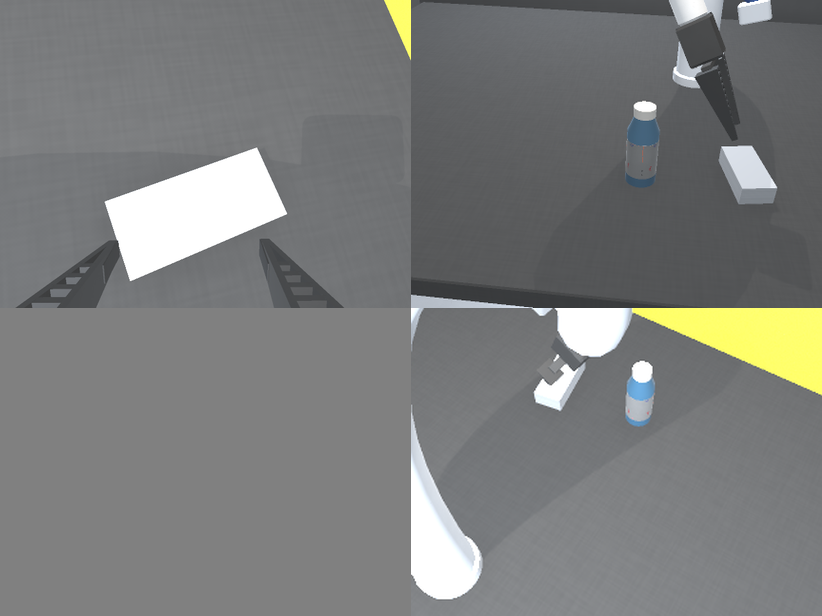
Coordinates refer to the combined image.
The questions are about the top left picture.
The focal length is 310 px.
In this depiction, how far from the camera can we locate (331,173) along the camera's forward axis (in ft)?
0.814

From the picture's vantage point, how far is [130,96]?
24.1 centimetres

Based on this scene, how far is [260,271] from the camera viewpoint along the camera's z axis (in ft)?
0.711

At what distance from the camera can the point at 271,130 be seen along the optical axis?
25.1 cm

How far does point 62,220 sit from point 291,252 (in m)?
0.160

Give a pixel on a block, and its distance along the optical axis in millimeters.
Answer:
(192,212), 195 millimeters

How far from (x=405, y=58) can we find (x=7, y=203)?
35.4cm

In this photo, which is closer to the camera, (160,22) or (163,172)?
(163,172)

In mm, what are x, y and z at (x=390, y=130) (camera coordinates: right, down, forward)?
(159, -20, 269)

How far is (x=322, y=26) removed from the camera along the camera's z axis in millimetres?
293

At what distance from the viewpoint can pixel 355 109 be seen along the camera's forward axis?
270 millimetres

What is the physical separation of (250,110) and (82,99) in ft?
0.427

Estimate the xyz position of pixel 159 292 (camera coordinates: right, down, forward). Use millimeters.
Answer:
(-30, 90, 203)

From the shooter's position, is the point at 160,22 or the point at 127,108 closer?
the point at 127,108

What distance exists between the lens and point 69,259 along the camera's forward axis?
20.0 centimetres

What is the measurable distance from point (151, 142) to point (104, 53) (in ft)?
0.272

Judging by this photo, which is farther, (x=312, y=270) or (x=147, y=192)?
(x=312, y=270)

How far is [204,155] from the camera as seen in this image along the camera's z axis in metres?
0.236
